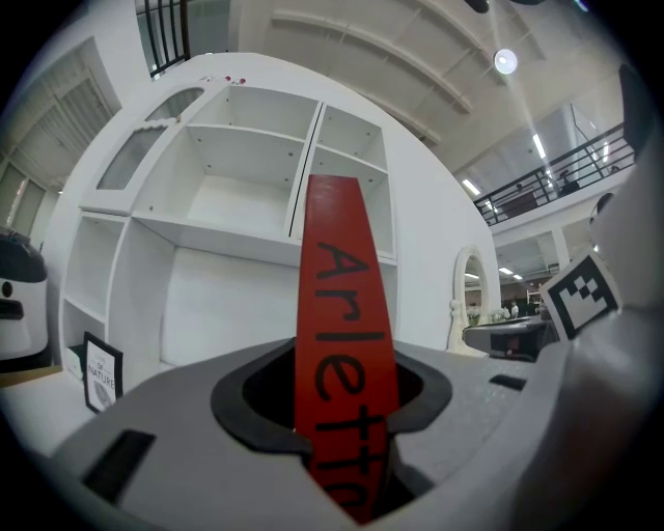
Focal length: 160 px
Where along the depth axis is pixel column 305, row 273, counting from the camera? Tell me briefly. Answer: It's roughly 94mm from the lens.
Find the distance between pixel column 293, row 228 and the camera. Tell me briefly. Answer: It's roughly 330mm from the lens.
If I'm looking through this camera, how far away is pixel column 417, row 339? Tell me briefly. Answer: It's roughly 672mm from the lens.
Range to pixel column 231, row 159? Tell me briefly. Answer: About 435mm from the camera.
